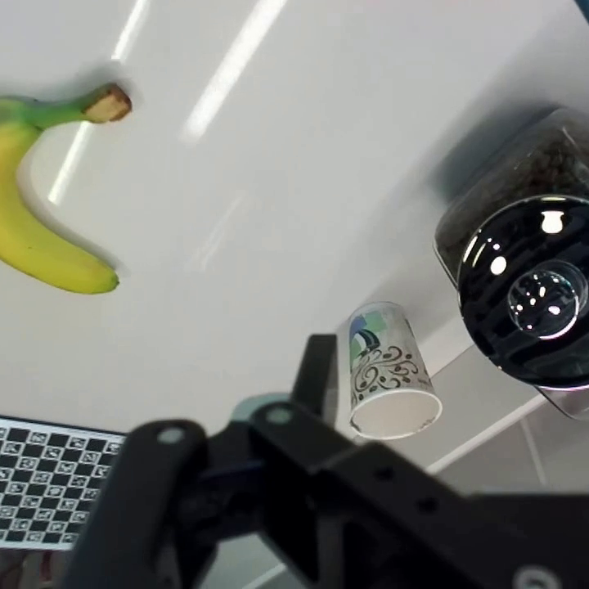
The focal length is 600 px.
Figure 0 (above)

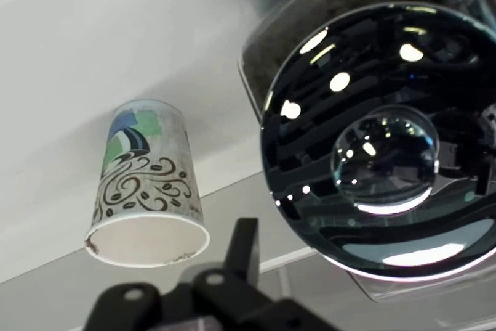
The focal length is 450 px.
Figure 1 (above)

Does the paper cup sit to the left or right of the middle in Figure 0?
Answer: right
